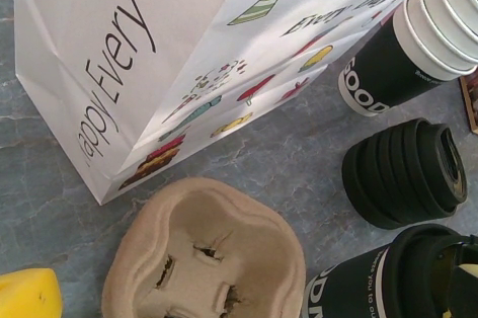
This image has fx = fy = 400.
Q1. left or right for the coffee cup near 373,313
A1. right

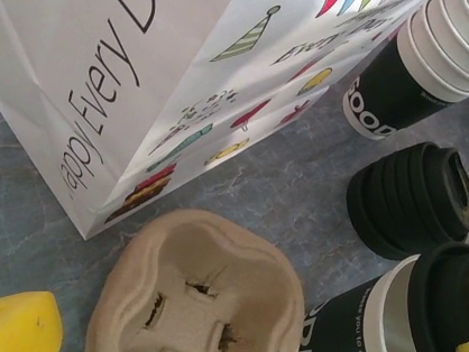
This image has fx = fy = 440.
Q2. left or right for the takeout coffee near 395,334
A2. right

